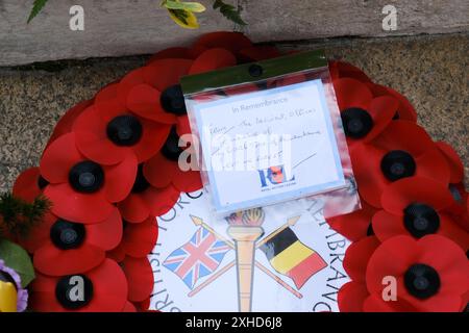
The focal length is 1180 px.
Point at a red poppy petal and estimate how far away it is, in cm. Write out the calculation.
Position in the image: (415, 195)
Opposite edges: (381, 197), (449, 193)
Apparent size = √((449 − 381)² + (197 − 193)²) = 68 px
Real size ≈ 6.0 cm
Depth = focal length × real size / apparent size = 1180 × 6.0 / 68 = 104.1 cm
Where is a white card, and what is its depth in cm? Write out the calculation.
Position in the image: (269, 146)
Opposite edges: (203, 157), (335, 135)
Apparent size = √((335 − 203)² + (157 − 135)²) = 134 px
Real size ≈ 12.0 cm
Depth = focal length × real size / apparent size = 1180 × 12.0 / 134 = 105.7 cm
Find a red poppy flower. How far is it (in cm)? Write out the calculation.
Position in the image: (117, 133)
Opposite edges: (73, 129), (165, 139)
Apparent size = √((165 − 73)² + (139 − 129)²) = 93 px
Real size ≈ 8.3 cm
Depth = focal length × real size / apparent size = 1180 × 8.3 / 93 = 105.3 cm
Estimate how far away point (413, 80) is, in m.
1.181
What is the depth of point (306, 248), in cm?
105.4
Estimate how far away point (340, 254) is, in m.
1.054
